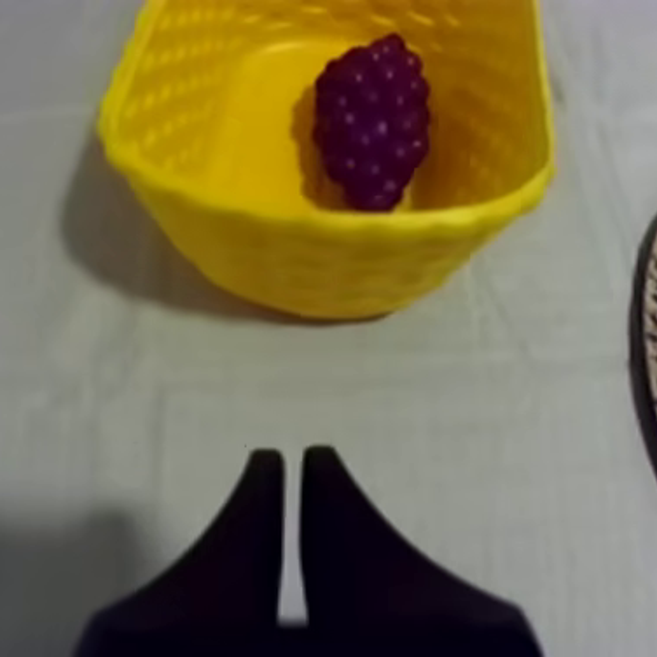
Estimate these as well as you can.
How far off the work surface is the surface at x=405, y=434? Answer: 0.0 cm
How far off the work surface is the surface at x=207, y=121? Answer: 1.5 cm
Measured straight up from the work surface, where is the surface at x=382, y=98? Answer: 5.3 cm
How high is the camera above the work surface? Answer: 32.3 cm
